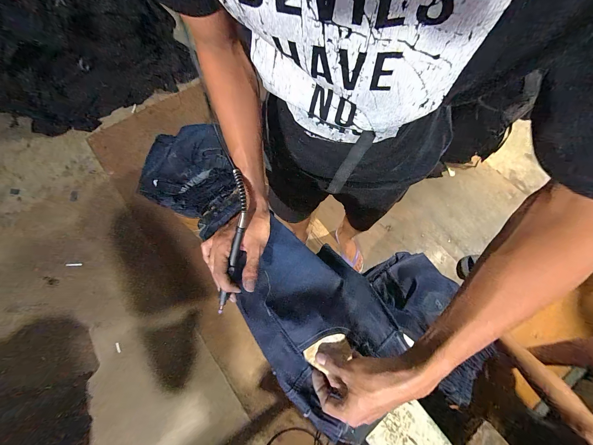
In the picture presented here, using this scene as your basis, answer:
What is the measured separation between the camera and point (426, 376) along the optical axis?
26.2 centimetres

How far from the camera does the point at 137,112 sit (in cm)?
181.1

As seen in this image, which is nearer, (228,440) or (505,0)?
(505,0)

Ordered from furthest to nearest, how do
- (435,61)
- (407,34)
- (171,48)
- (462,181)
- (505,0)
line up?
(171,48), (462,181), (435,61), (407,34), (505,0)

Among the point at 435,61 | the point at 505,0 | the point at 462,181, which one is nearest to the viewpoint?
the point at 505,0

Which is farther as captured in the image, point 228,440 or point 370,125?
point 228,440

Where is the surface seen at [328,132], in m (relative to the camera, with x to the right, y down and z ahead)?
(0.050, -0.142, 0.407)

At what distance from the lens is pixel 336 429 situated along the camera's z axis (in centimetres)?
36.3

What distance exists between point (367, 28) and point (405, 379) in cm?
33.4

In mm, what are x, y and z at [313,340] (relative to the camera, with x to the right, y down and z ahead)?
(26, 182, 396)

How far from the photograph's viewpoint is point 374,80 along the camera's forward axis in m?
0.267

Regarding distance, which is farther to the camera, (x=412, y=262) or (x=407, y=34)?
(x=412, y=262)

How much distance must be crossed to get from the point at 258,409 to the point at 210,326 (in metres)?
0.442

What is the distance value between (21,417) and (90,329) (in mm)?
354

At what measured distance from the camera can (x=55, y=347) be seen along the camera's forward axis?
1111 mm

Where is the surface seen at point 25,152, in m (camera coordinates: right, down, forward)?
(-1.630, -0.421, 1.546)

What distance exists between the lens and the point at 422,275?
41.03 inches

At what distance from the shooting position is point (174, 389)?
118.5cm

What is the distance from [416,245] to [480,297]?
1292mm

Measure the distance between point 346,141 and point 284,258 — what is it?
225 mm

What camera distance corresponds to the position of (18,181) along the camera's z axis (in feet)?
5.040

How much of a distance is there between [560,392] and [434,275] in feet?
1.924

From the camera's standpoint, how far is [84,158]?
159.6 centimetres
